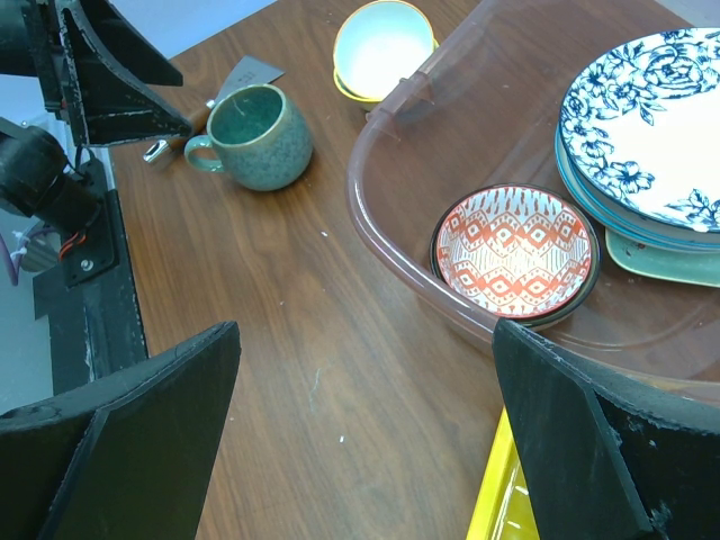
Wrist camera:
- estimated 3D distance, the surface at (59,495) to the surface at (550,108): 0.533 meters.
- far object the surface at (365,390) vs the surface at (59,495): The surface at (365,390).
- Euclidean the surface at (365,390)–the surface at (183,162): 0.401 meters.
